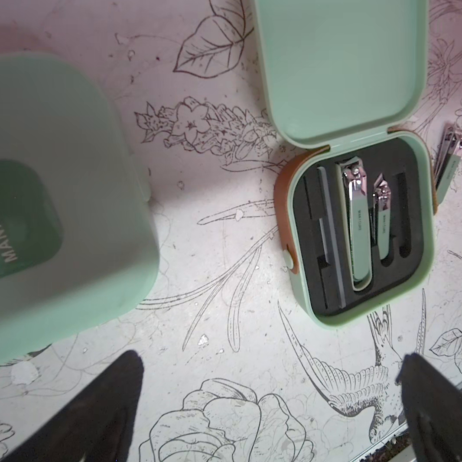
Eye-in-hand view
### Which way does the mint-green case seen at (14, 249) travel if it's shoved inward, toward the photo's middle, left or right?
right

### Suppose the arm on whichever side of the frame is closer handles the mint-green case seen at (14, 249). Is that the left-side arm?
yes

